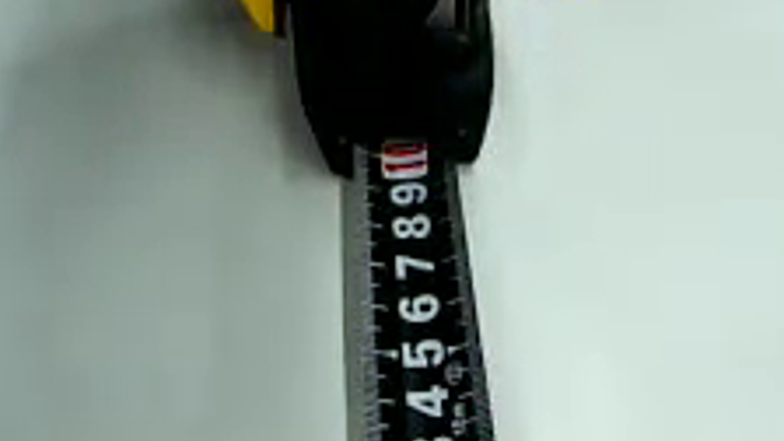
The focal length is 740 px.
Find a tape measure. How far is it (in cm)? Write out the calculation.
Pixel: (414, 327)
Edges: (357, 394), (486, 377)
Span in the image = √((486 − 357)² + (394 − 377)²) = 130 px
True span ≈ 2.4 cm
Distance from the camera = focal length × true span / span in the image = 740 × 2.4 / 130 = 13.7 cm
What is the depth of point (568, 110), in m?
0.198
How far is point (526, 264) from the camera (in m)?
0.168
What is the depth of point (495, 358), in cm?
15.4
